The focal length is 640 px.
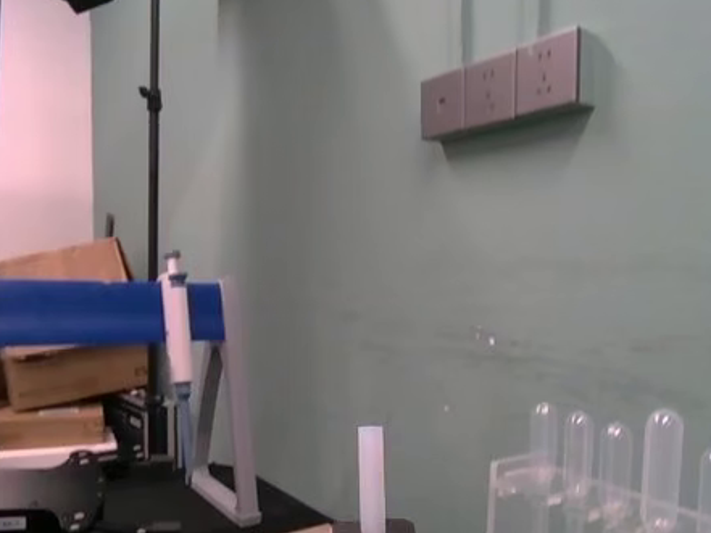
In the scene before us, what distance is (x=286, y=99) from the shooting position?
4.344 feet

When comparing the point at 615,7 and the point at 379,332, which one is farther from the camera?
the point at 379,332

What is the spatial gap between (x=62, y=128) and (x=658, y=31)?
2.33m

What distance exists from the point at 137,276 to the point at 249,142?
901 mm

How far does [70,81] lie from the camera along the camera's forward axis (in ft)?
8.19

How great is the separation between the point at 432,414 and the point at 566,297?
29.8 cm

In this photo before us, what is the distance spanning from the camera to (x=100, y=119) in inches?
97.35

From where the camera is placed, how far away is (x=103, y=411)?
6.144ft

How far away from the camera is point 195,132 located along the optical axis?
1.69 metres

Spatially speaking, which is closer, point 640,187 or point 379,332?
point 640,187

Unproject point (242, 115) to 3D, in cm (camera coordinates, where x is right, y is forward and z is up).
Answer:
(-26.0, 147.9, 34.6)

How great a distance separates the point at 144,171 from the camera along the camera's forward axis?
6.832ft

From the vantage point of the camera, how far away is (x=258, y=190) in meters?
1.41

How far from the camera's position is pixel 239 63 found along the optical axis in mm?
1493

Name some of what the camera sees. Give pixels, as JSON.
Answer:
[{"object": "rod", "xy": [371, 490]}]

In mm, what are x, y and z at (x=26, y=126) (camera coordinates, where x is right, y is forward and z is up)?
(-1251, 2403, 533)

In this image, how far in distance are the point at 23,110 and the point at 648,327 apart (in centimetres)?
240.6

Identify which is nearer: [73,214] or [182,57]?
[182,57]
